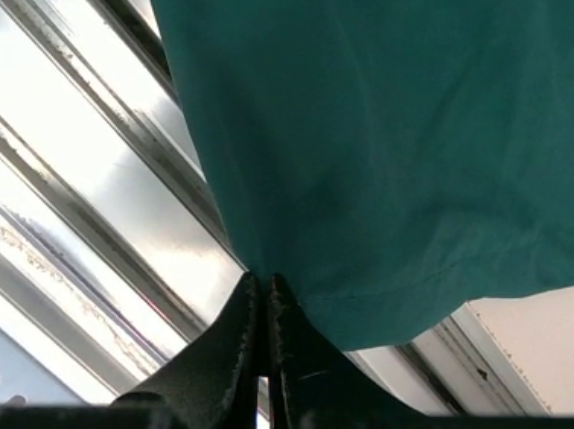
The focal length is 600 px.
[INFO] distance from the point at (32,151) to the teal fabric located at (456,96): 14.0 cm
[INFO] the teal fabric located at (456,96) camera range: 20.3 cm
[INFO] the point at (32,151) depth from viewpoint: 18.8 cm
[INFO] the point at (512,213) depth value: 21.6 cm
[INFO] the point at (43,393) → the point at (317,29) length: 15.5 cm
[INFO] measured depth of the point at (3,420): 3.5 cm
[INFO] direct distance the point at (512,213)–the point at (3,420): 20.6 cm
